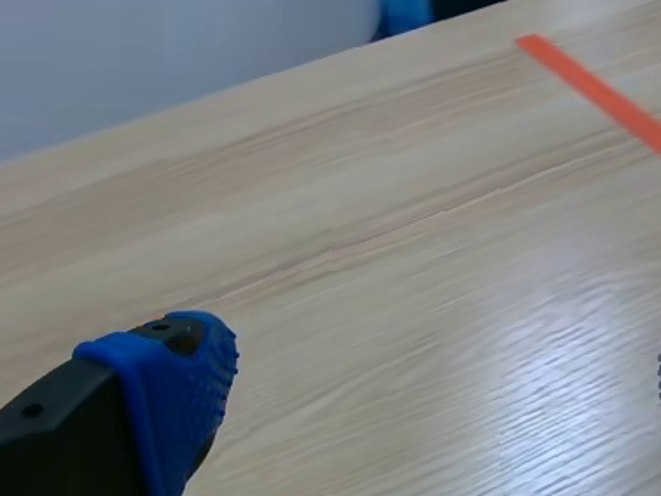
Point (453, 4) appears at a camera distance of 58.6 cm.
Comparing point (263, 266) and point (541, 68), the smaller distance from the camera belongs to point (263, 266).
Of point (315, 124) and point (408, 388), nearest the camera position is point (408, 388).
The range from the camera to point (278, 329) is 33.7 cm.
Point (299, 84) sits 51.4 cm from the camera.
